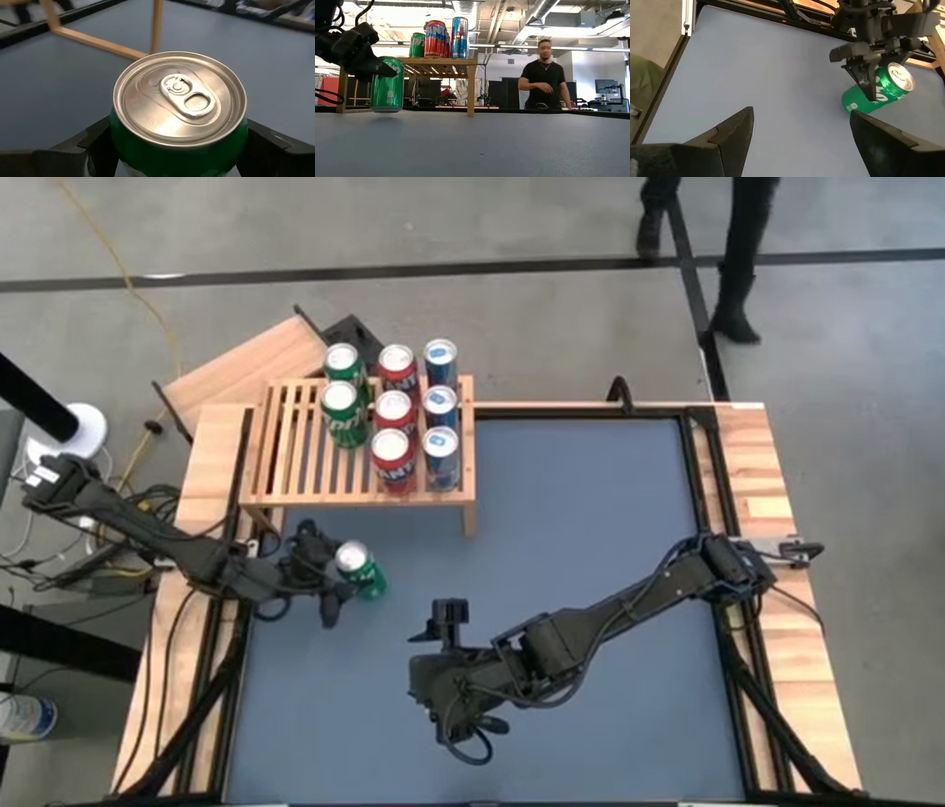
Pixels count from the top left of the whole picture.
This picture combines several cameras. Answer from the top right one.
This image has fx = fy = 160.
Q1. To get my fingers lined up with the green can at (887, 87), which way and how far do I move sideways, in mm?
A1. right by 146 mm

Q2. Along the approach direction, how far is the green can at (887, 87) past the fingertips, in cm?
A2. 14.3 cm

